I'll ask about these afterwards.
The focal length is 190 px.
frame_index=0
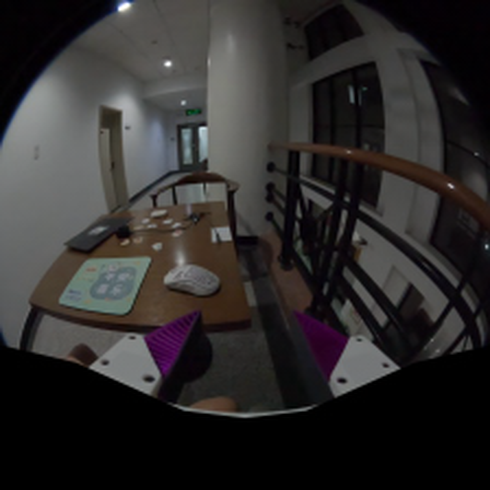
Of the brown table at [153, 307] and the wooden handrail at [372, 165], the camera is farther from the wooden handrail.
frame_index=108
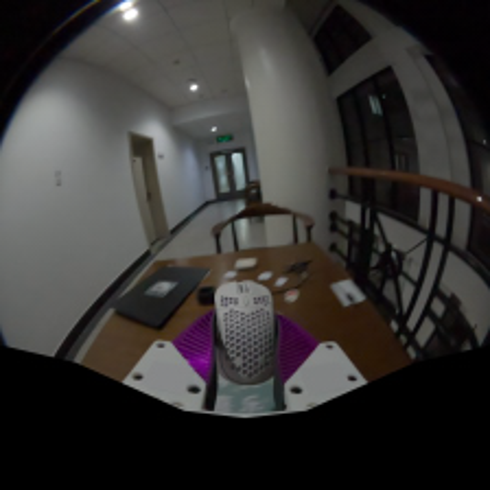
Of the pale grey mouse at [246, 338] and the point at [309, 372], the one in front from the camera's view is the point at [309, 372].
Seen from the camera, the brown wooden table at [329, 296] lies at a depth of 45.0 centimetres.
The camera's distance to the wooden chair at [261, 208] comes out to 144.5 centimetres.
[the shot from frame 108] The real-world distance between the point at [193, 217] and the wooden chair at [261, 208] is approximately 431.5 centimetres.
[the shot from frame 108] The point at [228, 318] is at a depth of 12.6 centimetres.
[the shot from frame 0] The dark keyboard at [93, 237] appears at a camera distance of 58.3 centimetres.
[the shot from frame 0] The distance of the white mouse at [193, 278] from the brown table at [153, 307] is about 10.3 centimetres.
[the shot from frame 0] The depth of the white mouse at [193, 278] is 37.9 centimetres.
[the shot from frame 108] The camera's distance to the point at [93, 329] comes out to 129.9 centimetres.
